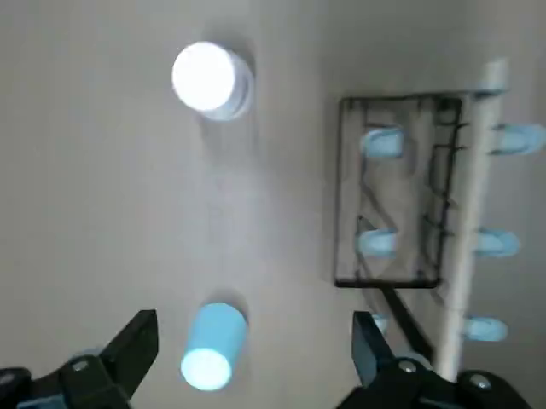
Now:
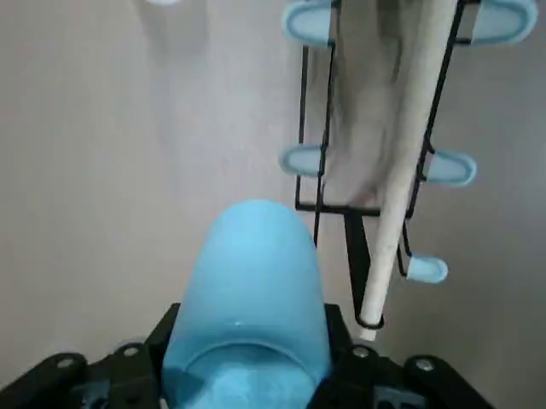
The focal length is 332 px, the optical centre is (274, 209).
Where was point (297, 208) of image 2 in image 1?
[337, 286]
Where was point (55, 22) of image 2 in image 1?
[127, 140]
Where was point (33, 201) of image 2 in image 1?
[76, 297]
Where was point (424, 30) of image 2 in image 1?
[471, 149]
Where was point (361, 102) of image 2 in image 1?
[386, 192]
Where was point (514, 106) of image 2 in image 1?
[507, 189]
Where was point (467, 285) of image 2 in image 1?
[496, 349]
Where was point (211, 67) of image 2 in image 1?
[259, 170]
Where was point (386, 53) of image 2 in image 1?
[403, 153]
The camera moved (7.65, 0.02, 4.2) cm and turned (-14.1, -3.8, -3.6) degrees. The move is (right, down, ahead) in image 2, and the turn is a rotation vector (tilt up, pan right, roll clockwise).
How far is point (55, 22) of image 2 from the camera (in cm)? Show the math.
Same point in image 1: (127, 140)
Lens distortion: small
With the camera's turn undone = (127, 140) rotated by (14.1, 3.8, 3.6) degrees = (148, 42)
Disparity in x = 148 - 55 = 93 px
Pixels from centre = 148 - 274 = -126 px
Depth = (focal length * move right - pixels from centre * move ahead) / disparity = (332 * 7.65 - (-126) * 4.2) / 93 = (2539.8 - (-529.2)) / 93 = 3069 / 93 = 33.0 cm
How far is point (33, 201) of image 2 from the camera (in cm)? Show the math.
Same point in image 1: (76, 297)
Lens distortion: small
With the camera's turn undone = (76, 297) rotated by (14.1, 3.8, 3.6) degrees = (108, 201)
Disparity in x = 108 - 33 = 75 px
Pixels from centre = 108 - 274 = -166 px
Depth = (focal length * move right - pixels from centre * move ahead) / disparity = (332 * 7.65 - (-166) * 4.2) / 75 = (2539.8 - (-697.2)) / 75 = 3237 / 75 = 43.2 cm
